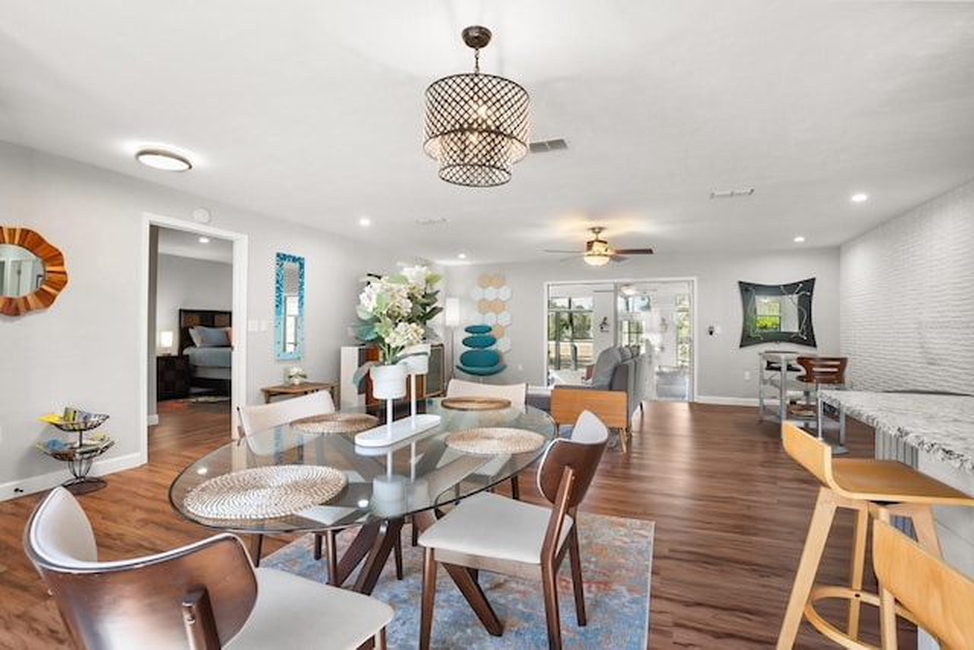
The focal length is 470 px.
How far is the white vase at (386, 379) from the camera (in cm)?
177.7
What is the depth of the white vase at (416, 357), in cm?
189.4
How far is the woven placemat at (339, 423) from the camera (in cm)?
208.4
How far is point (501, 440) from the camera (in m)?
1.827
